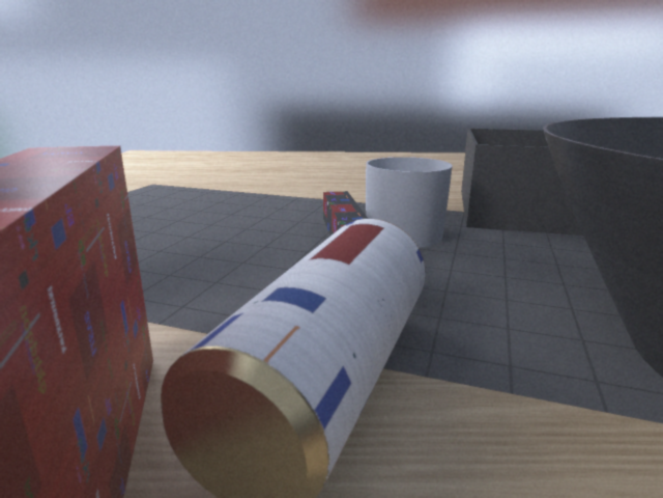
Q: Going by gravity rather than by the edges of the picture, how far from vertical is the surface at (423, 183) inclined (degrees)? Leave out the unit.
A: 1
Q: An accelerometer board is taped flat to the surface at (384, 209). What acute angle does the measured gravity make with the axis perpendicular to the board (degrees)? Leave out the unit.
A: 88
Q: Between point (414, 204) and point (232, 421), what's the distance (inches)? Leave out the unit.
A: 9.4
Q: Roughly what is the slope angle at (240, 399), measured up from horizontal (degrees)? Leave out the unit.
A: 90
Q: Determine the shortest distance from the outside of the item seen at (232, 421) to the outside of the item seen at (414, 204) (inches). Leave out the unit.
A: 4.0
